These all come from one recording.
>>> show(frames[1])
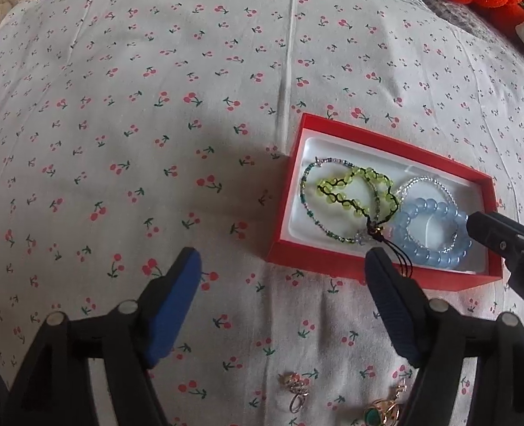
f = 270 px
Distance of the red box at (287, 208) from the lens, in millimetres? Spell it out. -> one hundred sixty-four millimetres
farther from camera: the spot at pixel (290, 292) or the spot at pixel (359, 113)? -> the spot at pixel (359, 113)
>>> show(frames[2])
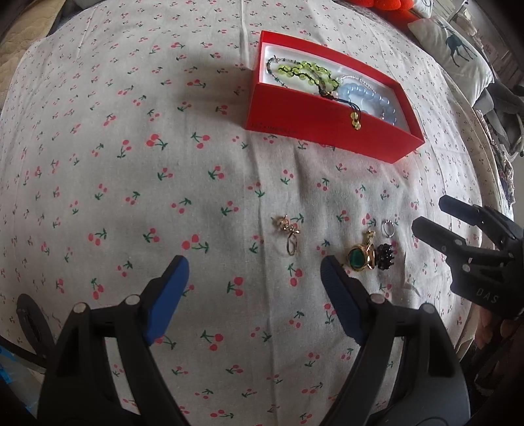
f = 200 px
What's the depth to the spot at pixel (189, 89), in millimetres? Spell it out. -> one hundred sixty-six millimetres
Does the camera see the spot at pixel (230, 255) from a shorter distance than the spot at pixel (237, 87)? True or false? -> true
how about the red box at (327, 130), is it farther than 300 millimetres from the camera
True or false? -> false
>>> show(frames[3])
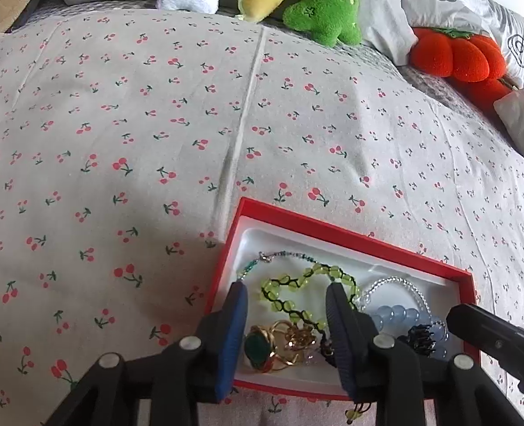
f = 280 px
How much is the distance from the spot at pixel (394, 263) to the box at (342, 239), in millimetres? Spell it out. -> forty-four millimetres
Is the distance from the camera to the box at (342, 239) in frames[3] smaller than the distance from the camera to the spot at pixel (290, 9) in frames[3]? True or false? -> true
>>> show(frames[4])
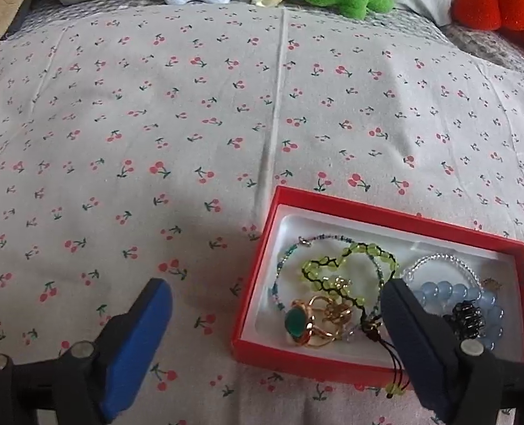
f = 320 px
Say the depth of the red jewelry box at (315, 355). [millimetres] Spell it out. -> one hundred forty-two millimetres
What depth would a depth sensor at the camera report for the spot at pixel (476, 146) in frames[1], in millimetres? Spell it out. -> two hundred fifty-five millimetres
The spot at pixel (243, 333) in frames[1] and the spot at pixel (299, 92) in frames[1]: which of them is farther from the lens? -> the spot at pixel (299, 92) in frames[1]
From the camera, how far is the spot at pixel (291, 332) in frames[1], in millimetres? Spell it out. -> one hundred seventy-six millimetres
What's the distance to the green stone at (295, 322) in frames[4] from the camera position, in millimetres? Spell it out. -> one hundred forty-five millimetres
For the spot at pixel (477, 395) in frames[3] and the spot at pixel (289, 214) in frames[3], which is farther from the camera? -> the spot at pixel (289, 214) in frames[3]
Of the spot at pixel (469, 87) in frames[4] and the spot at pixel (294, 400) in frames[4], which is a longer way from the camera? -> the spot at pixel (469, 87) in frames[4]
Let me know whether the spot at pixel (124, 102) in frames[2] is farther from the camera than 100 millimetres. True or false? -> true
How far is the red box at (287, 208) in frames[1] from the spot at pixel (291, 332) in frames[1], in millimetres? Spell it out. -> eighty-seven millimetres
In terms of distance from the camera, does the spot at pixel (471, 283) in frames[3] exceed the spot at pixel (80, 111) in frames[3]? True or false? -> false
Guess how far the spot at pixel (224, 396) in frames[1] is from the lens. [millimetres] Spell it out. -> one hundred fifty-three millimetres
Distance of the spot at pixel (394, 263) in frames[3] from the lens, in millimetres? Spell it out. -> one hundred sixty-four millimetres
